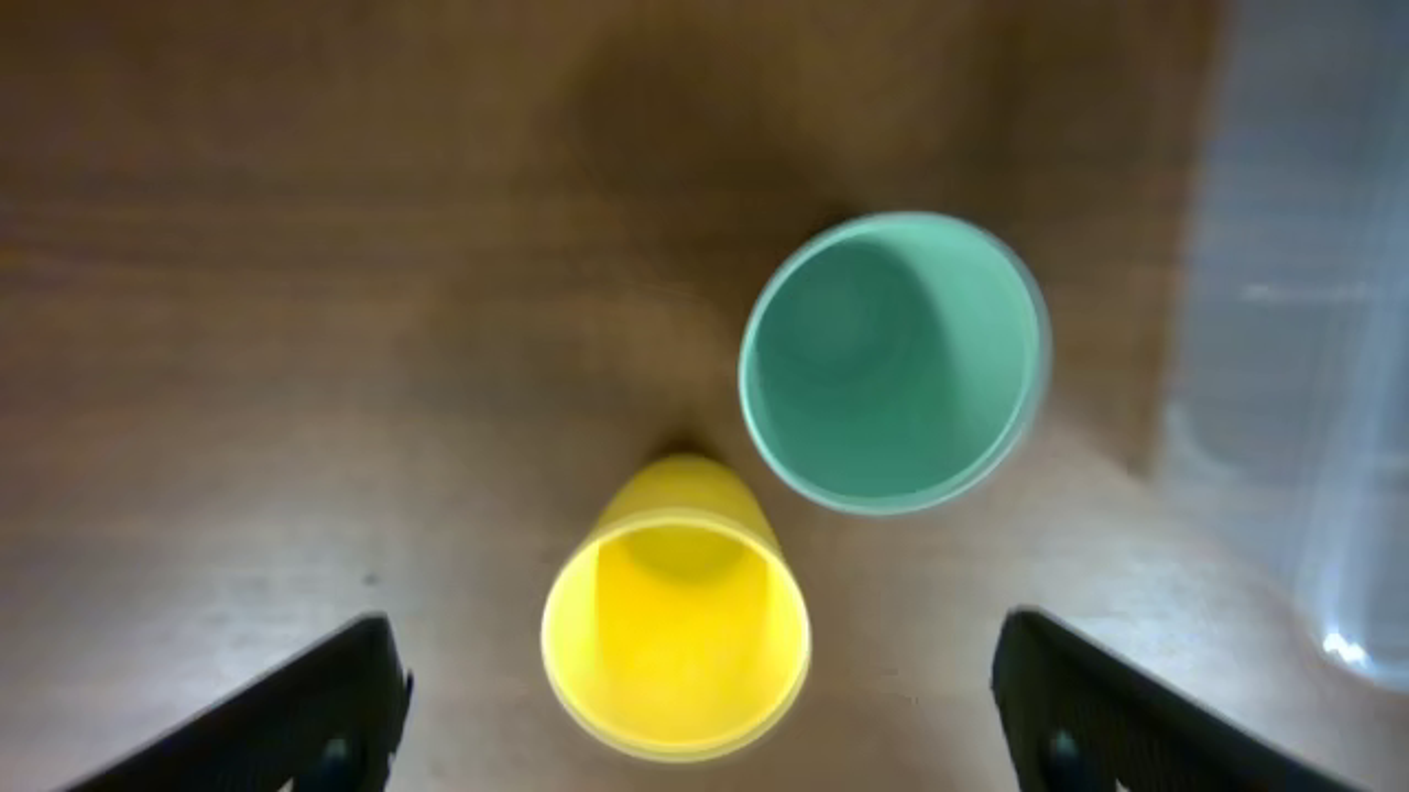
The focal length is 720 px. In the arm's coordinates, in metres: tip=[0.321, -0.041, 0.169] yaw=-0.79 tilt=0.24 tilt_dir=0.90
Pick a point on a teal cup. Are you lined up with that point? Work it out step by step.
Teal cup: at (897, 337)
Where the gripper would land: (719, 383)
Gap right in the image ≈ 0.063 m
Gap up in the image ≈ 0.019 m
Image right, in the arm's axes = (cos(yaw), sin(yaw)) = (cos(-0.79), sin(-0.79)) = (0.704, -0.710)
Image up, in the arm's axes = (-sin(yaw), cos(yaw)) = (0.710, 0.704)
Move = gap right × image right + gap up × image up = 0.063 × (0.704, -0.710) + 0.019 × (0.710, 0.704) = (0.058, -0.031) m
New position = tip + move = (0.321, -0.041) + (0.058, -0.031) = (0.379, -0.072) m
Distance to move = √(0.058² + (-0.031)²) = 0.066 m
Lined up (within 0.02 m)? 0.066 ≥ 0.02, so no
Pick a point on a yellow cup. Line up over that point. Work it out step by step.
Yellow cup: at (676, 636)
Where the gripper would land: (719, 383)
Gap right in the image ≈ -0.014 m
Gap up in the image ≈ -0.086 m
Image right, in the arm's axes = (cos(yaw), sin(yaw)) = (cos(-0.79), sin(-0.79)) = (0.704, -0.710)
Image up, in the arm's axes = (-sin(yaw), cos(yaw)) = (0.710, 0.704)
Move = gap right × image right + gap up × image up = -0.014 × (0.704, -0.710) + (-0.086) × (0.710, 0.704) = (-0.071, -0.051) m
New position = tip + move = (0.321, -0.041) + (-0.071, -0.051) = (0.250, -0.092) m
Distance to move = √((-0.071)² + (-0.051)²) = 0.087 m
Lined up already (within 0.02 m)? 0.087 ≥ 0.02, so no
